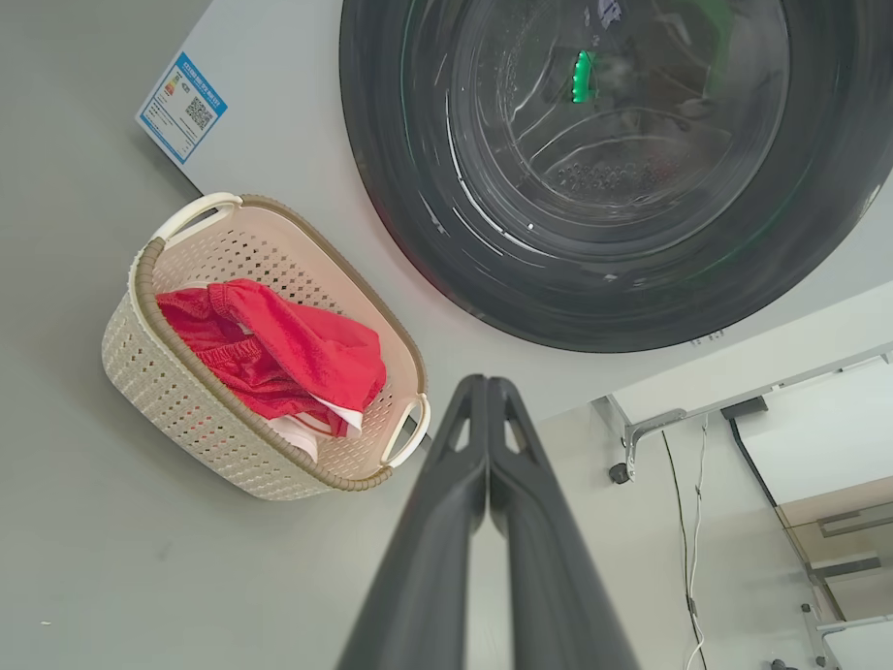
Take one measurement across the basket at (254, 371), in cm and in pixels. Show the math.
Real span ≈ 23.6 cm
Endpoints: (180, 446), (354, 272)
Span in pixels = √((354 - 180)² + (446 - 272)²) = 246 px
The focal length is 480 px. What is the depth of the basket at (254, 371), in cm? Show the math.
Depth = focal length · real span / span in pixels = 480 · 23.6 / 246 = 46.0 cm
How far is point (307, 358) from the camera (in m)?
0.45
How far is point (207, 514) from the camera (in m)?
0.42
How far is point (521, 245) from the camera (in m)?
0.49
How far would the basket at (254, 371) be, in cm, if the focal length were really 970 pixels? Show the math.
Depth = focal length · real span / span in pixels = 970 · 23.6 / 246 = 93.1 cm
